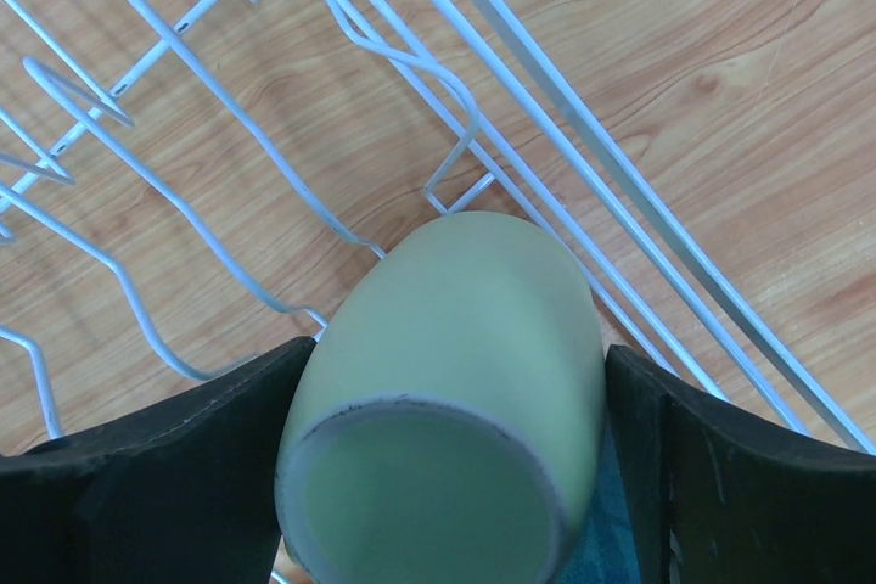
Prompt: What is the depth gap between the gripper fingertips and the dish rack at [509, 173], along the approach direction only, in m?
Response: about 0.091 m

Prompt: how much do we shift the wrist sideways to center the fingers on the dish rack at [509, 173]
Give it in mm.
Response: right: 17 mm

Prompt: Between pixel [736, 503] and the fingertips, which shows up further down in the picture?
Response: pixel [736, 503]

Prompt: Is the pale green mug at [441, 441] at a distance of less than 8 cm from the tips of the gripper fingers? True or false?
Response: true

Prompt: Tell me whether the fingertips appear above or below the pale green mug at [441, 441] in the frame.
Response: above

